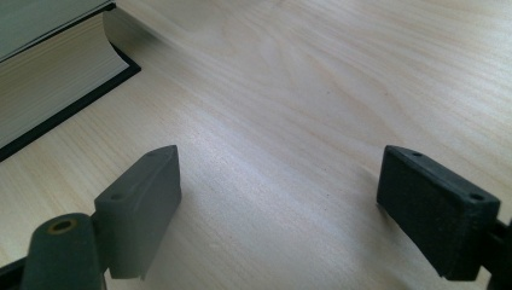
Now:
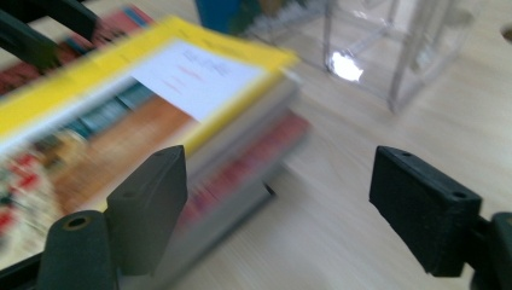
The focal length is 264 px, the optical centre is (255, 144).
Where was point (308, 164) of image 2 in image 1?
[191, 33]
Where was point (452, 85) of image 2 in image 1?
out of view
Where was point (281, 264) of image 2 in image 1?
[130, 148]
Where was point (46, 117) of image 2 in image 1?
out of view
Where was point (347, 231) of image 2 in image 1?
[228, 105]
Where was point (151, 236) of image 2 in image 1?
on the gripper
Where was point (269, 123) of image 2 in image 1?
out of view
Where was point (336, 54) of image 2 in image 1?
out of view
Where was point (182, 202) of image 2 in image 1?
on the gripper
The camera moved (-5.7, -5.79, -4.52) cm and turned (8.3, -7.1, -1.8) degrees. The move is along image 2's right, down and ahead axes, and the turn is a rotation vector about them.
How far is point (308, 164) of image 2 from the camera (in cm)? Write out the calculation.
Match in image 1: (191, 33)
Lens distortion: small
Corrected for the turn = (191, 33) rotated by (-8.3, 7.1, 1.8) degrees = (230, 76)
Disparity in y = 76 - 164 = -88 px
Pixels from centre = 76 - 144 = -68 px
Depth = (focal length × move down - pixels from centre × move ahead) / disparity = (264 × (-5.79) - (-68) × (-4.52)) / (-88) = (-1528.56 - 307.36) / (-88) = -1835.92 / (-88) = 20.9 cm
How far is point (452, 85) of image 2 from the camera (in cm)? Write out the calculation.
Match in image 1: out of view, so can't triangulate
Depth by eye ≈ 24.4 cm
